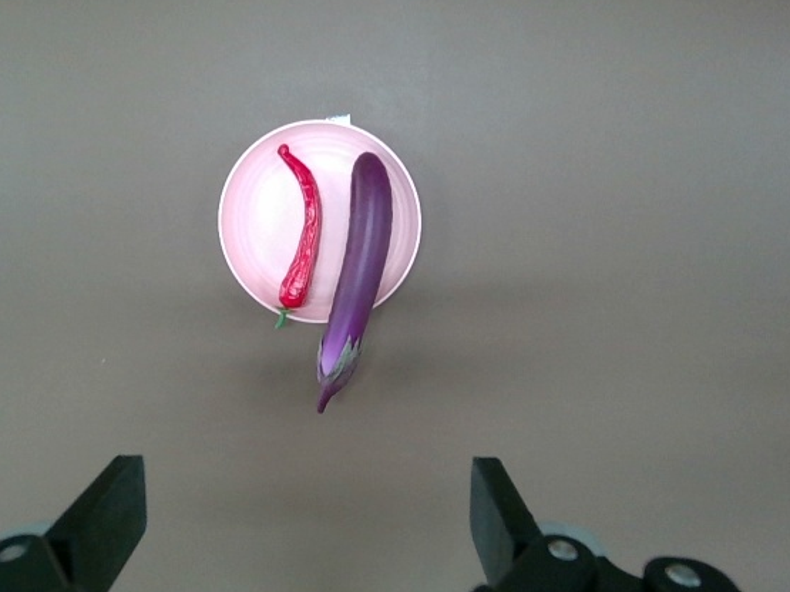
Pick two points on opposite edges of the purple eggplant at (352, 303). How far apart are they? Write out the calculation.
True size ≈ 22.4 cm
Endpoints: (336, 391), (379, 159)
Size in the image = √((379 − 336)² + (391 − 159)²) = 236 px
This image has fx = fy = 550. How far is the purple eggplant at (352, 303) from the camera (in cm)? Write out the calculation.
Depth = focal length × true size ÷ size in the image = 550 × 22.4 ÷ 236 = 52.2 cm
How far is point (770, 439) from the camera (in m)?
0.583
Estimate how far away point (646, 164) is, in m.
0.542
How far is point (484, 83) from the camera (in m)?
0.535
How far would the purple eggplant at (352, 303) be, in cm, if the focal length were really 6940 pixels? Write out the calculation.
Depth = focal length × true size ÷ size in the image = 6940 × 22.4 ÷ 236 = 658.7 cm
